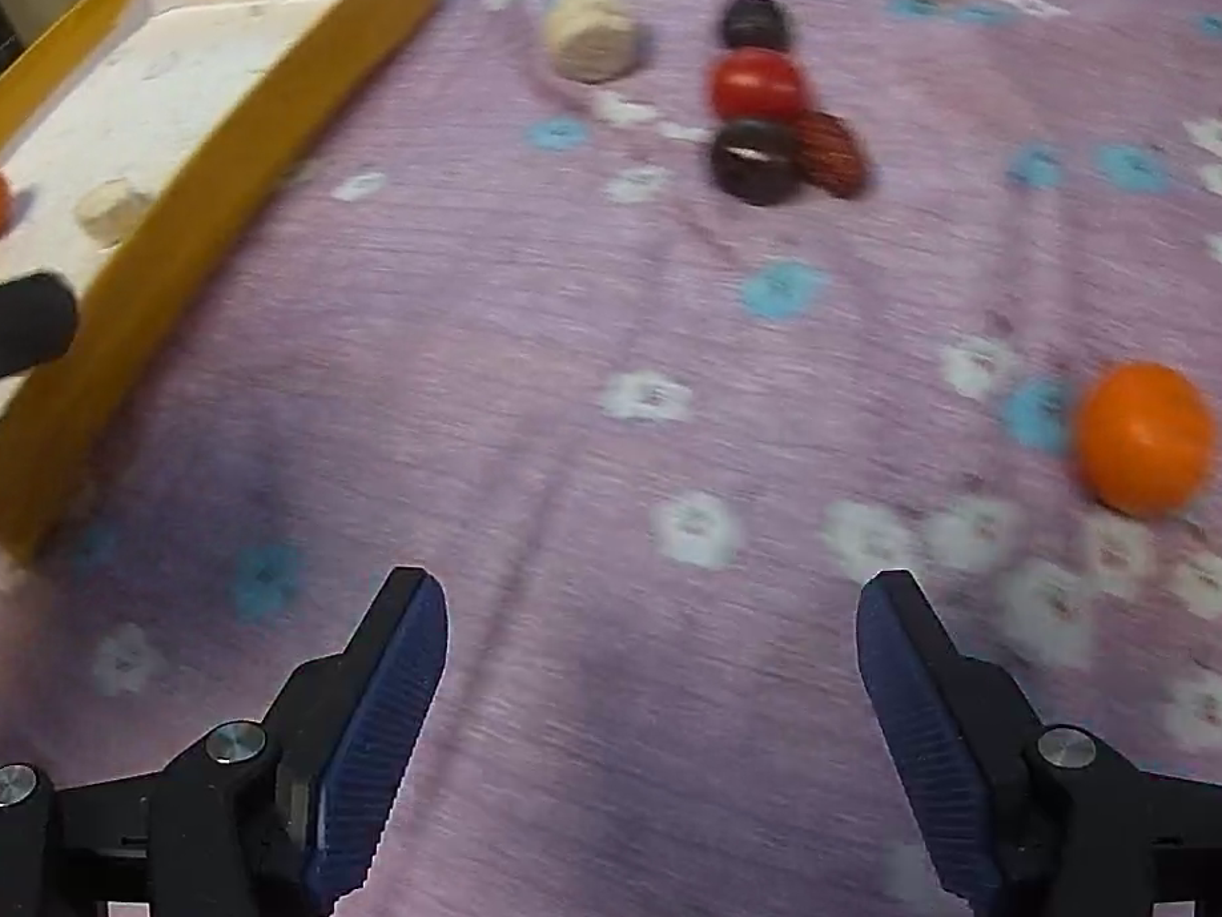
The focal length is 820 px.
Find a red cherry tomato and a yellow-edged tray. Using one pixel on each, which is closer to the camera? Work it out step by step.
Red cherry tomato: at (755, 85), depth: about 23.2 cm
Yellow-edged tray: at (16, 489), depth: about 18.9 cm
Compare the depths: 18.9 < 23.2
Closer: yellow-edged tray
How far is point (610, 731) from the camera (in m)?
0.155
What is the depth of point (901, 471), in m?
0.178
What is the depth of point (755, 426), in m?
0.191
